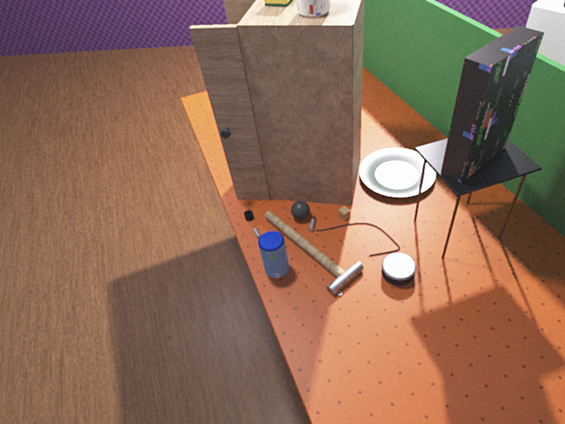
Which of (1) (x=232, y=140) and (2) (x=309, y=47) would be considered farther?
(1) (x=232, y=140)

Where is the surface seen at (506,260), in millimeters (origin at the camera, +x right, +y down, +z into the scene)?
(582, 126, 1024)

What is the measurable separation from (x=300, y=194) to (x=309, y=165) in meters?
0.13

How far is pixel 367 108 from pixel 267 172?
0.60 meters

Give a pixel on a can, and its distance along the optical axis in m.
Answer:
(398, 269), 1.005 m

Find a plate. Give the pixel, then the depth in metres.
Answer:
(396, 172), 1.299 metres

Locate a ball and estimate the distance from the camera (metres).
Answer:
[300,209], 1.172 metres

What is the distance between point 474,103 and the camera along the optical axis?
29.32 inches

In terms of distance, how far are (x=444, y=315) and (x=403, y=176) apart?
1.633 ft

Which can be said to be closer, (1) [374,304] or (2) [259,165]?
(1) [374,304]

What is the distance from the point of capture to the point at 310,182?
1.20 meters

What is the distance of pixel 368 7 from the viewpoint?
1.62 meters

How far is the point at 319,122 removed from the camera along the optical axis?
1038 mm

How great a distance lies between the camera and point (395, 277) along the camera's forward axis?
991mm

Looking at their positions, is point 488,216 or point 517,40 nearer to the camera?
point 517,40

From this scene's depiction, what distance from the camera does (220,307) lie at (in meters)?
1.91

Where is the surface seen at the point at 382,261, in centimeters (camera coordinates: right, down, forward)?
(25.9, 12.7, 103.3)

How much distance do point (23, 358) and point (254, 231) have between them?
137.5 centimetres

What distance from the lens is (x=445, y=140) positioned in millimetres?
986

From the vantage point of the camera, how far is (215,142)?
1537 millimetres
